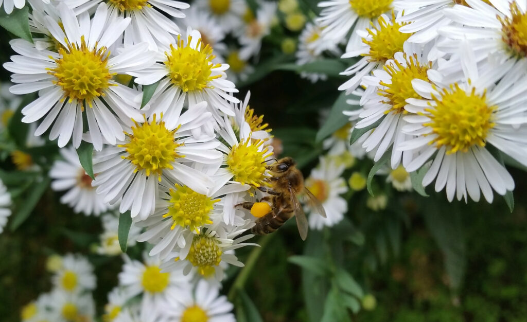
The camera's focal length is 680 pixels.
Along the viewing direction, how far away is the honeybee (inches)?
Roughly 4.7 inches.
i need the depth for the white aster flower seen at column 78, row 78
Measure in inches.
The depth is 4.1 inches.
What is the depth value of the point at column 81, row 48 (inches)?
Approximately 4.1 inches.
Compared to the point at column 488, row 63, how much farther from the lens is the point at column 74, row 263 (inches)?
Estimated 3.1 inches.
